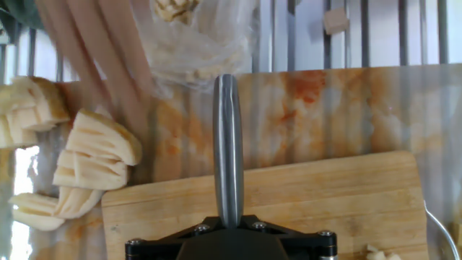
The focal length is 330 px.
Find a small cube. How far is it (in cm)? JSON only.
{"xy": [336, 21], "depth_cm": 34.8}
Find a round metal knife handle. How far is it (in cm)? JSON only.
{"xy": [228, 159], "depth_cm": 15.4}
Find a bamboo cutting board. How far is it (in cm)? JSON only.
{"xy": [351, 196], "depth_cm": 33.4}
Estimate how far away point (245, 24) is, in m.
0.333
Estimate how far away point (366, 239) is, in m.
0.330
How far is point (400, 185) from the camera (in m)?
0.329
